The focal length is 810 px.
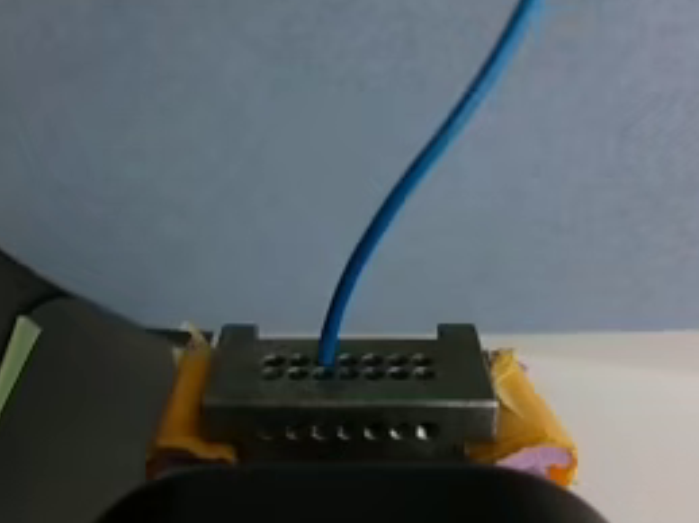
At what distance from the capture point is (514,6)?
0.448 meters

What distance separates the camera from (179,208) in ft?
2.119

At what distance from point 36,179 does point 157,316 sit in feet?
0.802

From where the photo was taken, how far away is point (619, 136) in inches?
20.89

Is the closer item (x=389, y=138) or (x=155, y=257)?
(x=389, y=138)

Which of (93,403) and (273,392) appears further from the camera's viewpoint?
(93,403)

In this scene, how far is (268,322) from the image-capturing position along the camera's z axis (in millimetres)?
818

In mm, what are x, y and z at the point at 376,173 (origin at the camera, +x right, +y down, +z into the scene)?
(19, -63, 585)

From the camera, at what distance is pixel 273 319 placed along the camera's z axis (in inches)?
31.99

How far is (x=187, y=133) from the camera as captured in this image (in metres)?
0.560

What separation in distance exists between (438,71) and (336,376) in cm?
40.5

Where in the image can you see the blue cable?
(433, 146)

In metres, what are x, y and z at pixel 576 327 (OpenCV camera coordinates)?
(0.212, 0.062, 0.766)

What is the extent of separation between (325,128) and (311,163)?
0.041m

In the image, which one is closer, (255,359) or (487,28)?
(255,359)

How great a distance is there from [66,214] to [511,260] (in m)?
0.370

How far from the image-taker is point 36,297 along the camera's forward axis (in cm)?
81.3

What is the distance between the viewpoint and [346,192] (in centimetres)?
60.8
